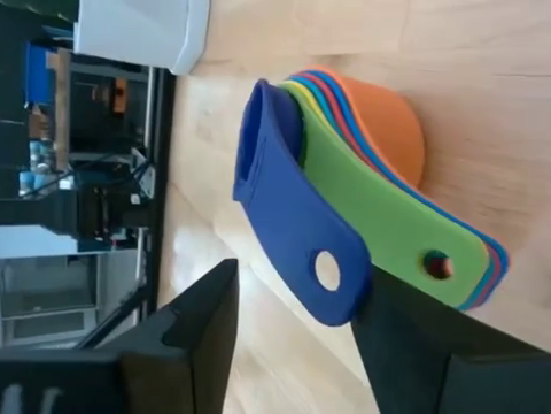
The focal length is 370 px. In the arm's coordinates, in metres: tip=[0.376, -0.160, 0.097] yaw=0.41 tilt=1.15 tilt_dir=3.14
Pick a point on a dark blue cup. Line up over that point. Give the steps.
Dark blue cup: pixel (270, 137)
Where the gripper would land: (302, 273)
Error right in the picture ≈ -0.016 m
Error up in the picture ≈ 0.044 m
Picture right, in the arm's axes = (cos(yaw), sin(yaw)) = (cos(0.41), sin(0.41)) = (0.917, 0.399)
Picture up, in the arm's axes = (-sin(yaw), cos(yaw)) = (-0.399, 0.917)
Move = error right × picture right + error up × picture up = -0.016 × (0.917, 0.399) + 0.044 × (-0.399, 0.917) = (-0.032, 0.034) m
Target = tip + move = (0.376, -0.160) + (-0.032, 0.034) = (0.344, -0.126) m
Distance to move = √((-0.032)² + 0.034²) = 0.047 m
Lined up already (within 0.02 m)? 0.047 ≥ 0.02, so no
